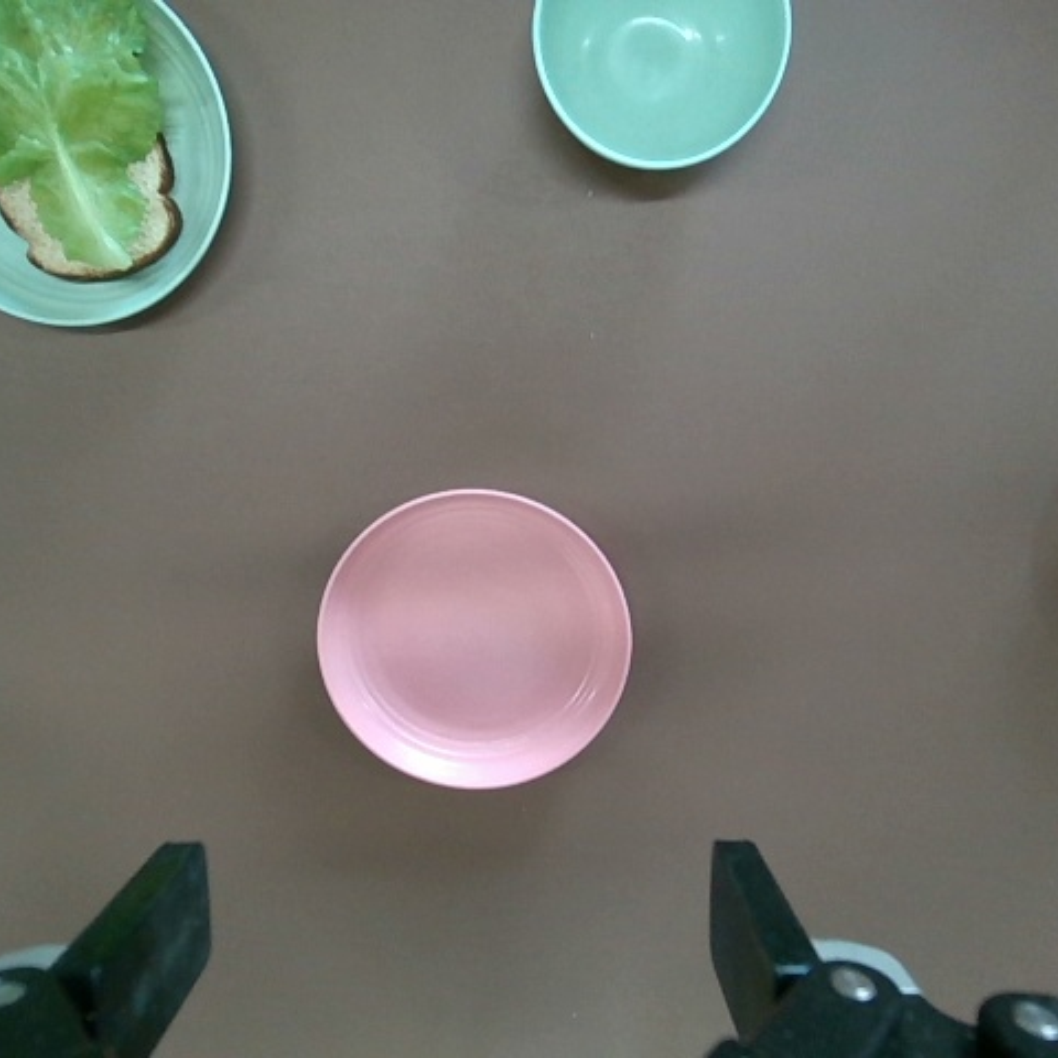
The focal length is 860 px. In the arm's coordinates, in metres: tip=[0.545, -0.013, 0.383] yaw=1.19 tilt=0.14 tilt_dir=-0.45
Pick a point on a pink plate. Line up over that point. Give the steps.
Pink plate: at (472, 618)
Spot straight below the gripper: (505, 500)
Gap right in the image ≈ -0.023 m
Gap up in the image ≈ -0.080 m
Image right, in the arm's axes = (cos(yaw), sin(yaw)) = (cos(1.19), sin(1.19)) = (0.372, 0.928)
Image up, in the arm's axes = (-sin(yaw), cos(yaw)) = (-0.928, 0.372)
Move = gap right · image right + gap up · image up = -0.023 · (0.372, 0.928) + (-0.080) · (-0.928, 0.372) = (0.066, -0.051) m
Target = tip + move = (0.545, -0.013) + (0.066, -0.051) = (0.611, -0.064) m
Length of the move = √(0.066² + (-0.051)²) = 0.083 m
Lined up to begin with (within 0.02 m)? 0.083 ≥ 0.02, so no
